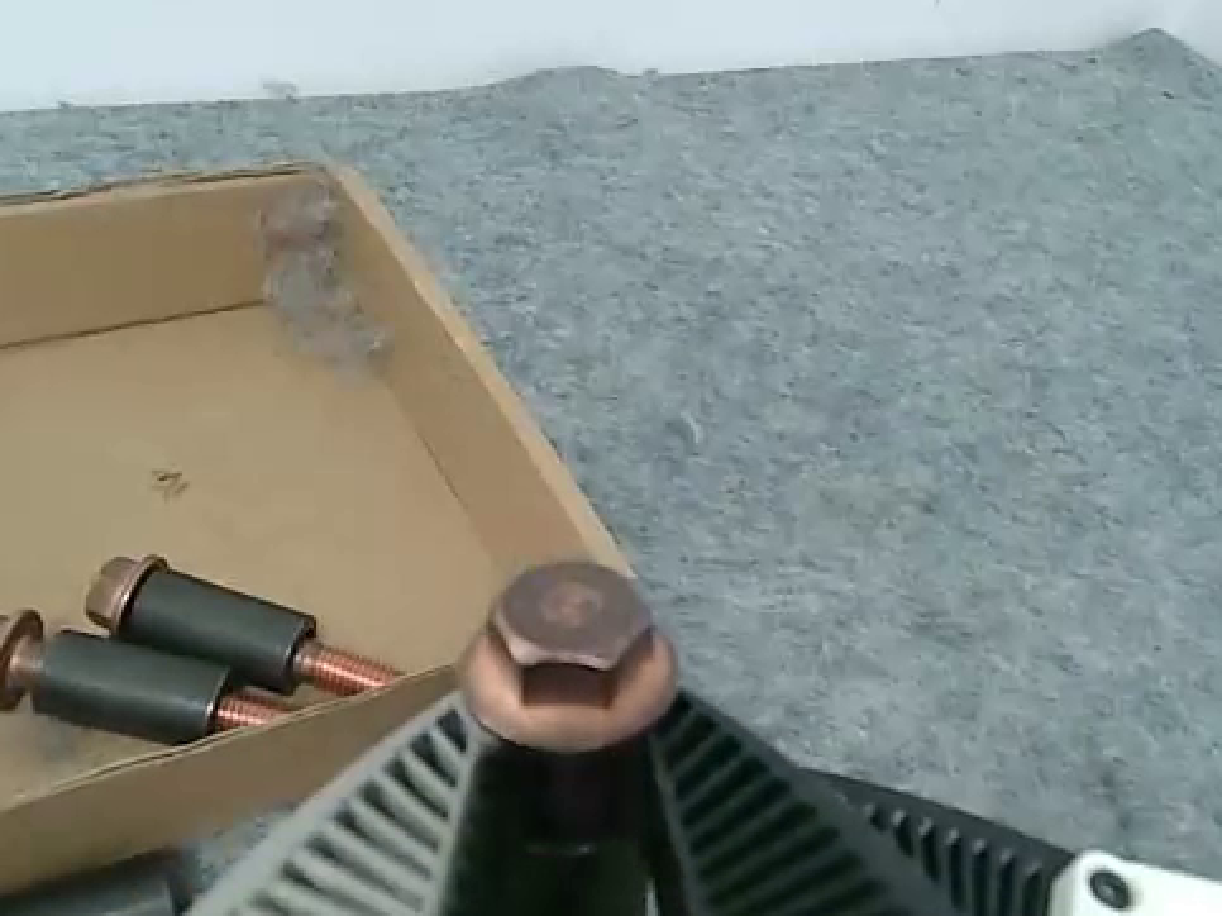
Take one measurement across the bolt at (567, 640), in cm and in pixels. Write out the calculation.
Actual span ≈ 1.8 cm
Endpoints: (567, 563), (567, 750)
Apparent span = 750 − 563 = 187 px
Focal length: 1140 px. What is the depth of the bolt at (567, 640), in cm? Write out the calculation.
Depth = focal length × actual span / apparent span = 1140 × 1.8 / 187 = 11.0 cm
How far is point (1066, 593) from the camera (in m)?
0.308
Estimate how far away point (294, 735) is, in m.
0.201
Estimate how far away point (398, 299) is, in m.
0.282
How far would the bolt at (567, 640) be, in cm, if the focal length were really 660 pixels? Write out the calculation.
Depth = focal length × actual span / apparent span = 660 × 1.8 / 187 = 6.4 cm
